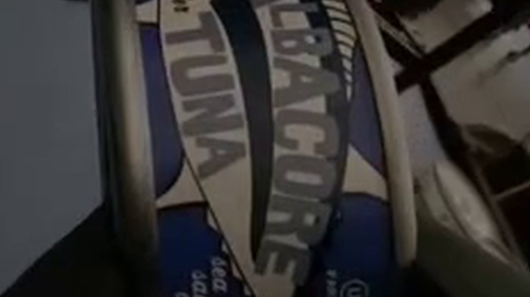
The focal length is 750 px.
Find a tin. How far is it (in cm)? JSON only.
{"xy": [257, 170], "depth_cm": 7.7}
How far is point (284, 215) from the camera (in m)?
0.076
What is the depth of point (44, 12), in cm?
34.2
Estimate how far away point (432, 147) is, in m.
0.686
